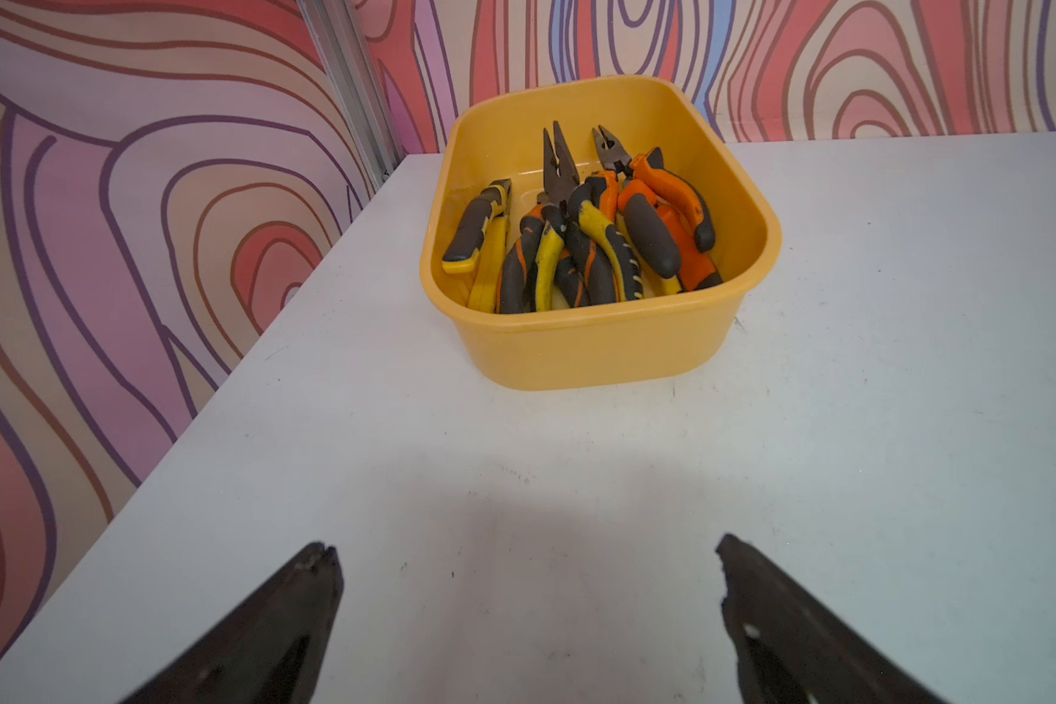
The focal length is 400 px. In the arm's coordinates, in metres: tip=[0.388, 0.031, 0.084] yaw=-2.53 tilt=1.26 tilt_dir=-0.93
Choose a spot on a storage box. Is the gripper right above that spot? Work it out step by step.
Storage box: at (601, 352)
Going straight down, the gripper lands at: (540, 638)
Offset right in the image ~ 0.034 m
Offset up in the image ~ 0.095 m
Image right, in the arm's axes = (cos(yaw), sin(yaw)) = (cos(-2.53), sin(-2.53)) = (-0.819, -0.574)
Image up, in the arm's axes = (-sin(yaw), cos(yaw)) = (0.574, -0.819)
Move = offset right * image right + offset up * image up = 0.034 * (-0.819, -0.574) + 0.095 * (0.574, -0.819) = (0.027, -0.097) m
Target = tip + move = (0.388, 0.031) + (0.027, -0.097) = (0.415, -0.066) m
Distance to move = sqrt(0.027**2 + (-0.097)**2) = 0.101 m
Lined up (within 0.02 m)? 0.101 >= 0.02, so no
